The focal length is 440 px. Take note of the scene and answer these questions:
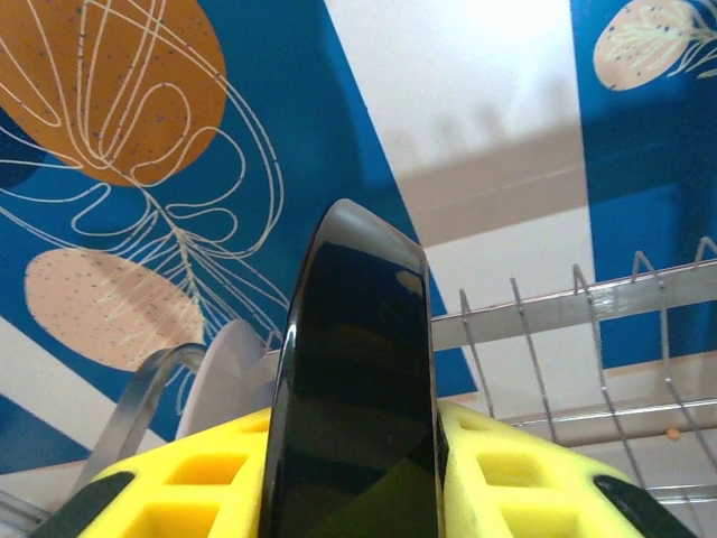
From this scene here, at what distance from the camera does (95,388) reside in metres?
0.510

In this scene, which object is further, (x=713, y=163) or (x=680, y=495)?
(x=680, y=495)

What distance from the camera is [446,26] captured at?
0.246 meters

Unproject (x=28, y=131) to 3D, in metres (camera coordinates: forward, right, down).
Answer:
(0.303, -0.228, -0.095)

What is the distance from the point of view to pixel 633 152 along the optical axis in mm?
288

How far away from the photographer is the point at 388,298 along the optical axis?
87 millimetres

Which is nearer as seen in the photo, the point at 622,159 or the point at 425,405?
the point at 425,405

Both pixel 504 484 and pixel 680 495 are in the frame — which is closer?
pixel 504 484

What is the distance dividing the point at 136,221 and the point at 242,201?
0.093m

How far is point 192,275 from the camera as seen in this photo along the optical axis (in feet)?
1.255

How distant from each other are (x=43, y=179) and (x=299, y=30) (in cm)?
22.8

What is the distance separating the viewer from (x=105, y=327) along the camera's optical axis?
437mm

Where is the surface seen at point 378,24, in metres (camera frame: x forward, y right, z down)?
(0.247, 0.012, -0.138)

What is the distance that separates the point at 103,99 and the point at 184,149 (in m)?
0.057

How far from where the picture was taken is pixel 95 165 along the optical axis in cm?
31.7

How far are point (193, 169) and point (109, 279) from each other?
0.504 ft

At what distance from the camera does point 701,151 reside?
28.5 centimetres
